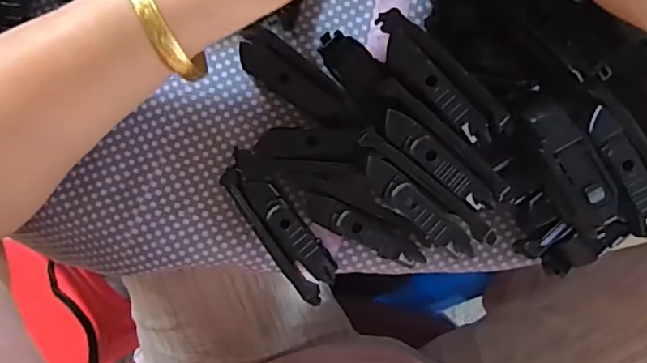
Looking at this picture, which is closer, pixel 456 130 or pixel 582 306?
pixel 456 130

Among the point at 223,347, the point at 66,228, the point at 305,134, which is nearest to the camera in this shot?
the point at 305,134

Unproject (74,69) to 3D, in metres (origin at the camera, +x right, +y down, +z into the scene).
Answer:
(-0.103, -0.046, 0.225)

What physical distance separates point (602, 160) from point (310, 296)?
152 mm

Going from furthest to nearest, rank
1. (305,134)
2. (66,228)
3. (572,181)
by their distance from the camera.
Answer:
(66,228) → (305,134) → (572,181)

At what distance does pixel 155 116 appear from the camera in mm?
291

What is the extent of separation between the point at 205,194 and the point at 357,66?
104 mm

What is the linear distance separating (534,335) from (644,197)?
237 mm

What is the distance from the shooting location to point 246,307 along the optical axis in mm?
402

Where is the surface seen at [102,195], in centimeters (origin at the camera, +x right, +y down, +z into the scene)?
(-11.8, 0.8, 29.1)

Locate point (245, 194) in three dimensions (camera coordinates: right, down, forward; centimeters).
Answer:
(-3.9, 0.6, 27.3)

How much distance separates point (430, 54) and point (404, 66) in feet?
0.041

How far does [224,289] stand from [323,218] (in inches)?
5.96

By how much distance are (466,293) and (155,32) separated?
64.6 centimetres

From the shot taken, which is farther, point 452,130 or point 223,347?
point 223,347

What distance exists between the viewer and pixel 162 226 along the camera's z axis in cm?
28.9

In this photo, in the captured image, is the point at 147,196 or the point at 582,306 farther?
the point at 582,306

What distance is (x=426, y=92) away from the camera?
0.250 metres

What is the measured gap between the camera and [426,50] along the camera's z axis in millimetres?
252

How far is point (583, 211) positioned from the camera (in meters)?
0.245

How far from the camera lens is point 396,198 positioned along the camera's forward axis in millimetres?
253

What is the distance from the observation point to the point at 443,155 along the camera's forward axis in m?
0.250

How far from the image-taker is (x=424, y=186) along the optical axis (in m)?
0.250
